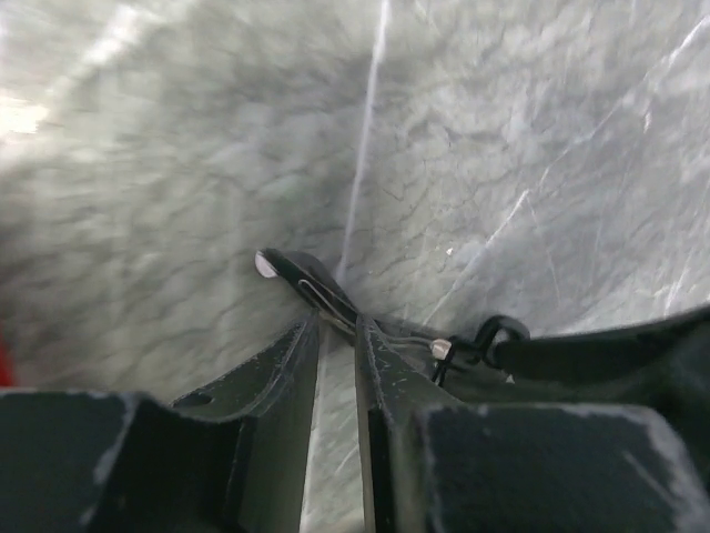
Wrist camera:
Q1. Checking: how far is point x=282, y=73 from point x=456, y=274? (Unit: m) Roughly is fine.
A1. 0.11m

Q2. Checking: how far is point x=72, y=376 from my camera right now? (Unit: m) Roughly is fine.
A2. 0.13m

Q3. How far from the camera would you say point x=267, y=153 is? (Unit: m) Roughly is fine.
A3. 0.14m

Q4. How much farther than point x=186, y=164 is point x=456, y=274 from the camera? (Unit: m) Roughly is fine.
A4. 0.06m

Q5. Work out how far point x=510, y=300 is from the camera's viewpoint. (Unit: m) Roughly is fine.
A5. 0.21m

